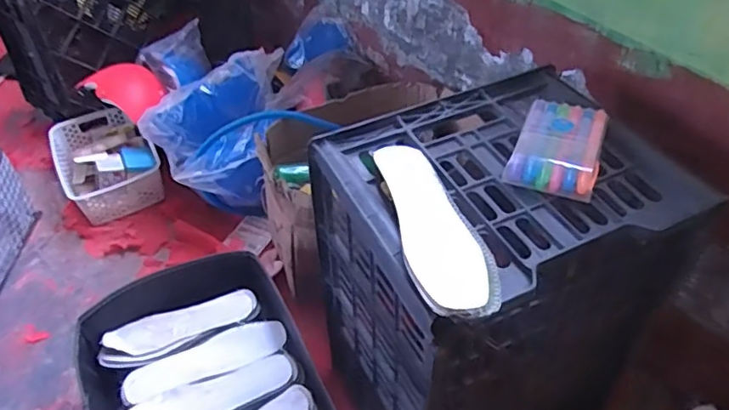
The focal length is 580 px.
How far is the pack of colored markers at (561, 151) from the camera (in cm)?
60.7
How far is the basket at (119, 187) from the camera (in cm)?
127.0
